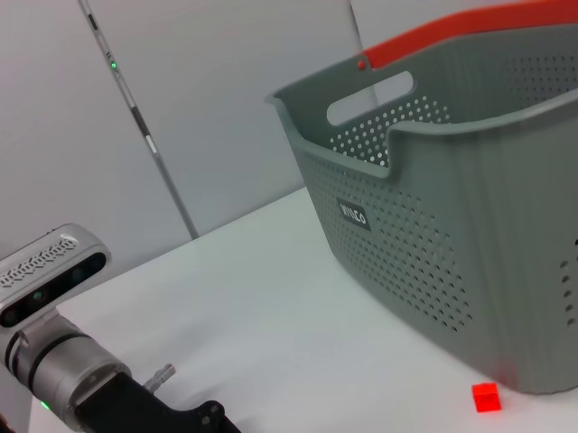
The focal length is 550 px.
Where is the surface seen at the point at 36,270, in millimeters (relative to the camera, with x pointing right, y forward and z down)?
(-195, 417, 39)

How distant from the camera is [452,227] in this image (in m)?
0.328

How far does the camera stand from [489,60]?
1.988ft

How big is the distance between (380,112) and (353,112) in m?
0.270

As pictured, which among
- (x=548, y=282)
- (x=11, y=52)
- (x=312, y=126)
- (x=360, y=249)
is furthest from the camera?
(x=11, y=52)

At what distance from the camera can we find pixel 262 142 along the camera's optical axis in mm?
860

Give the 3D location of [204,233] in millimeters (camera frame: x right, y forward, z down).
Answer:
(-144, 869, 23)

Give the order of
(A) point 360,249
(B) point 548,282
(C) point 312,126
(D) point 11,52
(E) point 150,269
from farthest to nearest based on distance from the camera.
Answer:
(E) point 150,269, (D) point 11,52, (C) point 312,126, (A) point 360,249, (B) point 548,282

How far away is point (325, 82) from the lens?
0.608 metres

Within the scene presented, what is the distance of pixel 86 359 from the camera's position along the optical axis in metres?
0.402

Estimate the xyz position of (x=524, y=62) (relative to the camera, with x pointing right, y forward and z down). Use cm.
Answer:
(23.5, 56.7, -16.0)

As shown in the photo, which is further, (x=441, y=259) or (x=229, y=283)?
(x=229, y=283)

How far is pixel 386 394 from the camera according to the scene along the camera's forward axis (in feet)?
1.370

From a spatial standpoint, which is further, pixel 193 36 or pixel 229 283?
pixel 193 36

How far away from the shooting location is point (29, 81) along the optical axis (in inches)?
28.53

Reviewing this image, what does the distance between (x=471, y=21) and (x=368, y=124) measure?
0.157 meters

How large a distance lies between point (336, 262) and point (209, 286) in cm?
17.0

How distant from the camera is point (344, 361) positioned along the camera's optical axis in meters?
0.470

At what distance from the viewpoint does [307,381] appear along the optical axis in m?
0.463

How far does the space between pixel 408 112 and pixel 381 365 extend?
32.4 centimetres

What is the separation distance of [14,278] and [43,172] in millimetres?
395

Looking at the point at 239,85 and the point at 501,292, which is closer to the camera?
the point at 501,292

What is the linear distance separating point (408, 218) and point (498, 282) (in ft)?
0.249
